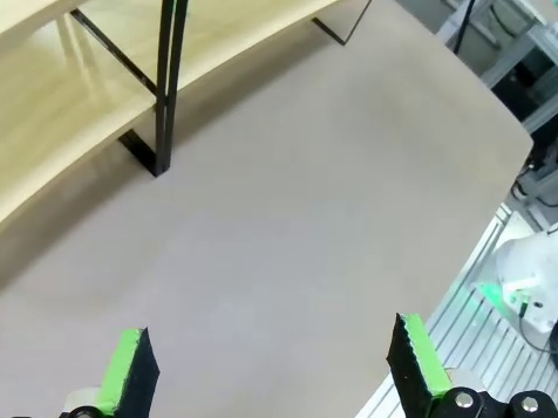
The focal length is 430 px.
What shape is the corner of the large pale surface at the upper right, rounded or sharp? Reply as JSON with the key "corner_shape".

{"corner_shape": "rounded"}

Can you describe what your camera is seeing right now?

I'm looking down at a mostly bare, pale greyish-beige surface, with a light wooden shelf on black metal legs at the upper left. My two gripper fingers, black with bright green pads, show at the bottom edge. On the right, beyond the surface, there are silvery ribbed panels, some white equipment and dark cables.

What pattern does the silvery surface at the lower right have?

It has parallel straight grooves, giving it a striped look.

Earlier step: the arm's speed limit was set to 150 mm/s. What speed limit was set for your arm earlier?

150 mm/s

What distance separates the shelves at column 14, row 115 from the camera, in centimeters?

34.8 centimeters

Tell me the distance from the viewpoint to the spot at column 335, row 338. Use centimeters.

52.1 centimeters

